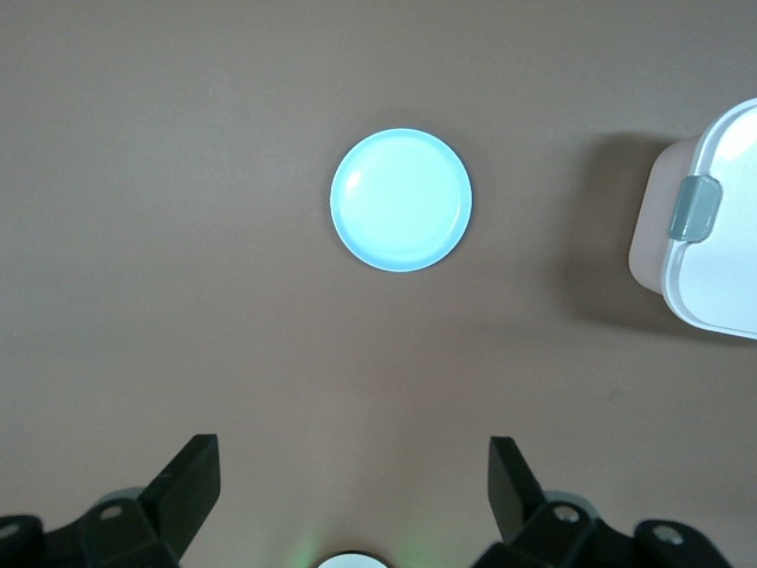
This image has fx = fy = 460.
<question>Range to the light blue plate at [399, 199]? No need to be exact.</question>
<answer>0.61 m</answer>
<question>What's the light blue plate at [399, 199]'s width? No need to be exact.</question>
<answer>0.19 m</answer>
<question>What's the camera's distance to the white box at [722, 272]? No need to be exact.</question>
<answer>0.47 m</answer>
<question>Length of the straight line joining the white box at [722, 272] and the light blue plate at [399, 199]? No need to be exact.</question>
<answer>0.37 m</answer>
